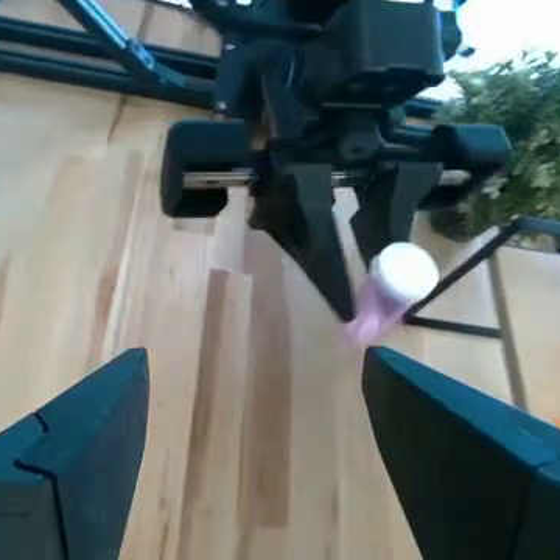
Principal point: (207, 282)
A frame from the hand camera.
quick one: x, y, z of the pink bottle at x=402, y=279 from the camera in centimetres? axes x right, y up, z backward.
=> (8.8, 0.1, -24.2)
